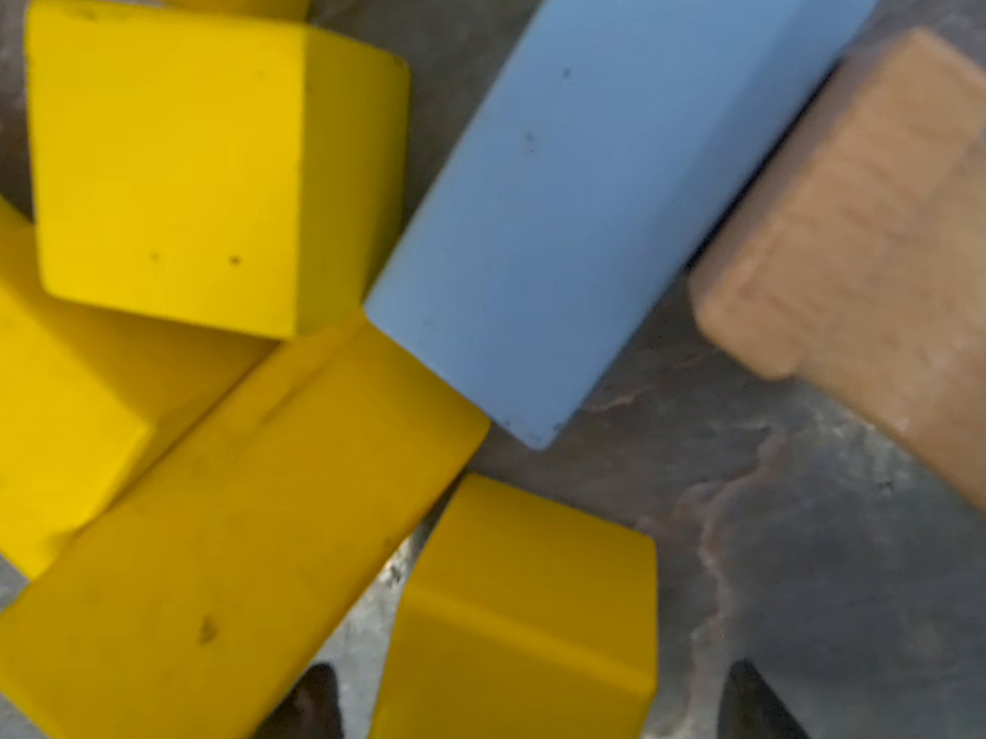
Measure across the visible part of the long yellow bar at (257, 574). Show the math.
Actual size ≈ 2.9 cm
Opposite edges: (142, 477), (329, 634)
Size in the image = √((329 - 142)² + (634 - 477)²) = 244 px
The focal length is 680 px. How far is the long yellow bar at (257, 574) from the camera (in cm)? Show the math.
Depth = focal length · actual size / size in the image = 680 · 2.9 / 244 = 8.1 cm
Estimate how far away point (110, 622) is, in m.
0.078
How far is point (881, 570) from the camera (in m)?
0.096
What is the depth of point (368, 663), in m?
0.116
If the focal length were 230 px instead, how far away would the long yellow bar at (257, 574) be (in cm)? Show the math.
Depth = focal length · actual size / size in the image = 230 · 2.9 / 244 = 2.7 cm
